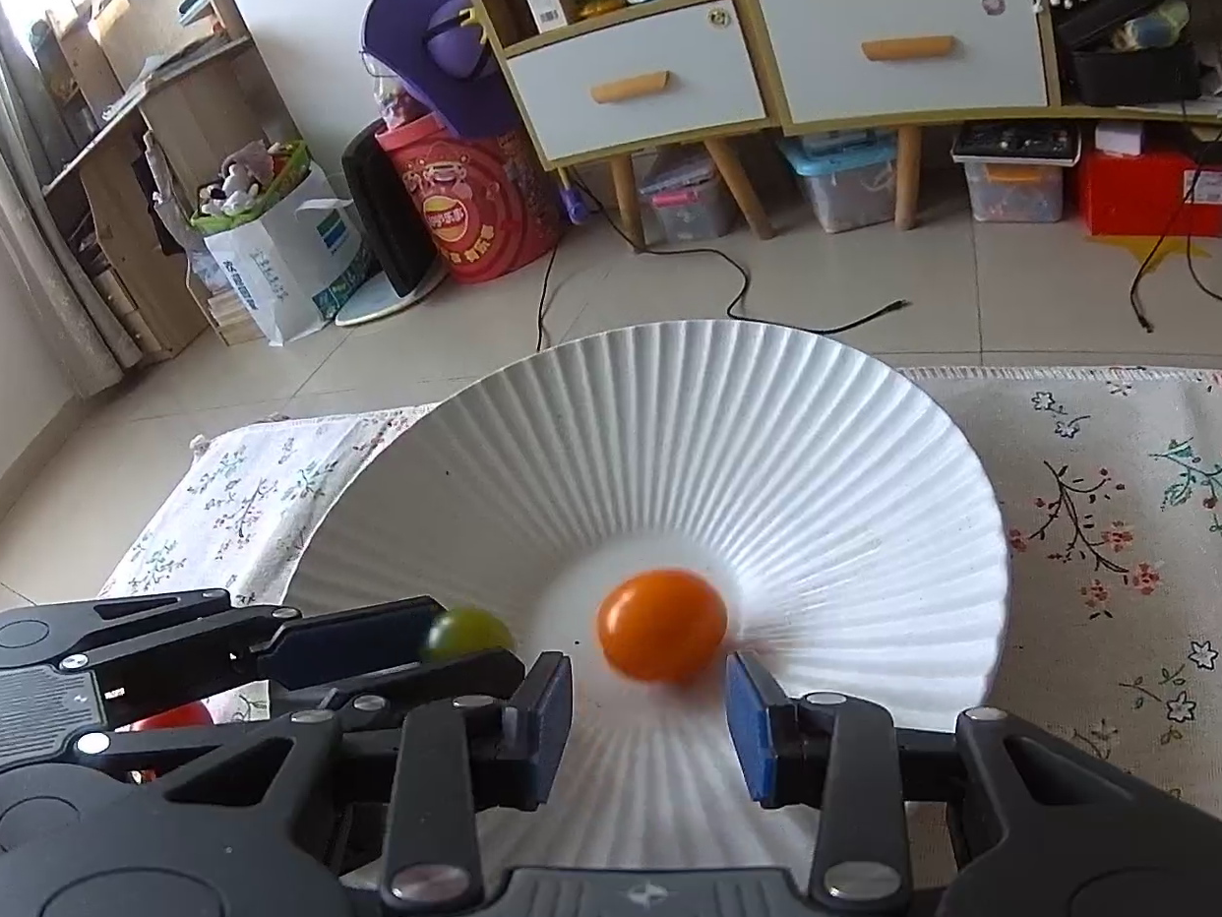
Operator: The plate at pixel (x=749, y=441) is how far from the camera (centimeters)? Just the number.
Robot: 23.5
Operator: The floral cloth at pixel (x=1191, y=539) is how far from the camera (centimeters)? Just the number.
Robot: 17.5
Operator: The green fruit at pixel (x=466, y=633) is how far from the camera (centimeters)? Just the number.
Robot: 18.4
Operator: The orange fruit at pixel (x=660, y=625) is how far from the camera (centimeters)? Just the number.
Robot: 18.9
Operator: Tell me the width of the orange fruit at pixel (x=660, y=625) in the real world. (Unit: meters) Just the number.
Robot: 0.036
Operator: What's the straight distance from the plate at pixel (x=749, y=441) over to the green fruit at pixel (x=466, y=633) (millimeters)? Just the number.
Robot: 108
